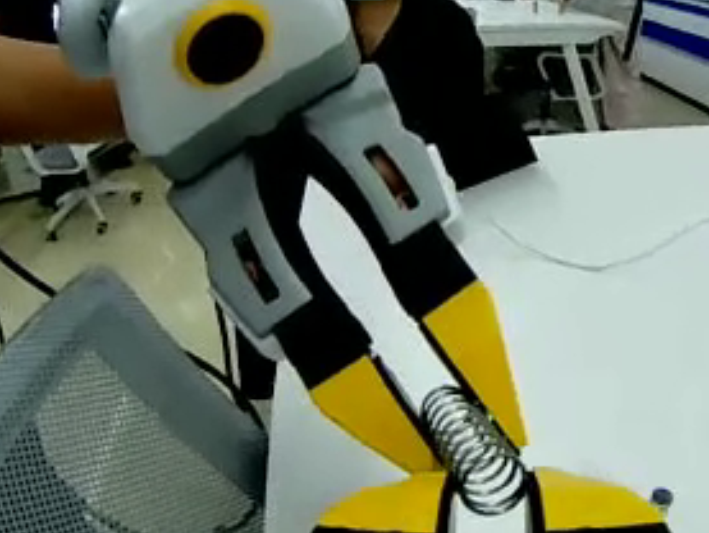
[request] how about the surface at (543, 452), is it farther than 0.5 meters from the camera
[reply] no
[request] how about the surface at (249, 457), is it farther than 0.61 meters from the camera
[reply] no
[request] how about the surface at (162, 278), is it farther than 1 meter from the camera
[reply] yes
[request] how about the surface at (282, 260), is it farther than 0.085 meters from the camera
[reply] yes
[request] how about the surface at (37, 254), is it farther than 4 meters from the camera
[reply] no
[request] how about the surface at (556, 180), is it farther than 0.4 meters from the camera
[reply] yes
